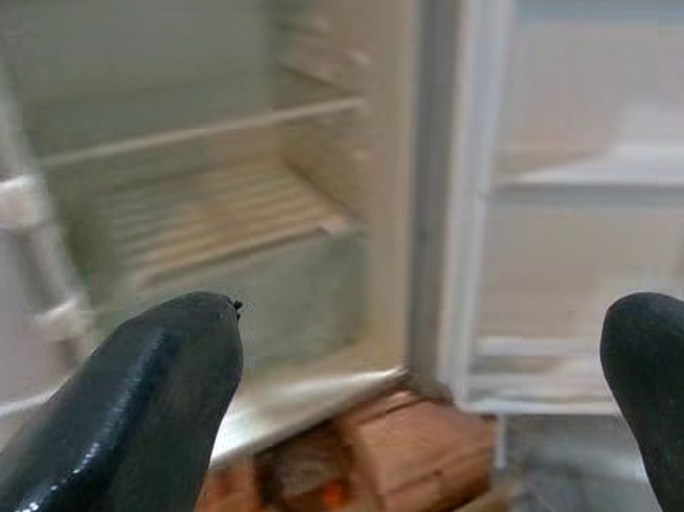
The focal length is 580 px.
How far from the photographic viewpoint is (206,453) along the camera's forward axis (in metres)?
0.088

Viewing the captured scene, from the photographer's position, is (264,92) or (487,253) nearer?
(487,253)

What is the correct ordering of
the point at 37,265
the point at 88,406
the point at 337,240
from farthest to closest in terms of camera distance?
the point at 337,240, the point at 37,265, the point at 88,406

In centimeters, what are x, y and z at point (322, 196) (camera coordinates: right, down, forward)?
(-2.5, -8.4, 83.6)

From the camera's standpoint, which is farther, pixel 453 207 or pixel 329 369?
pixel 329 369

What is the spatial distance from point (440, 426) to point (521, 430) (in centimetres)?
29.6

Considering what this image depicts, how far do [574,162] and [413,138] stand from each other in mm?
176

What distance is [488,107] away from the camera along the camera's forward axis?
545mm

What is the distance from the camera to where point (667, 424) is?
0.252 feet

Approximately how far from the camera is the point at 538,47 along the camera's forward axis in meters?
0.526

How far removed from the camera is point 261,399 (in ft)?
2.674

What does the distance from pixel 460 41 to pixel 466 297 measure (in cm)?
27.6

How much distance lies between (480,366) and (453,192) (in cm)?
24.2

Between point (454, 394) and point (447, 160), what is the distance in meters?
0.317

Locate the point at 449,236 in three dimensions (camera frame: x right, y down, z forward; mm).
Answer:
(126, -23, 669)

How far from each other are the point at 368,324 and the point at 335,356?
70 mm

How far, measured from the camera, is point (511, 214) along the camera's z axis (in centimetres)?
61.6

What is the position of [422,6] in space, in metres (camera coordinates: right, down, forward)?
(0.080, -0.247, 0.578)

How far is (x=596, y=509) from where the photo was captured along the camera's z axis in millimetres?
889

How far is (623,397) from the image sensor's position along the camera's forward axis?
9.0 cm

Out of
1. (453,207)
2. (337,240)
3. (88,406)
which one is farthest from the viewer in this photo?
(337,240)

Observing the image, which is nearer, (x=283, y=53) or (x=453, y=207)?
(x=453, y=207)

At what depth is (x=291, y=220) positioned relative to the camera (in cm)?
77.5
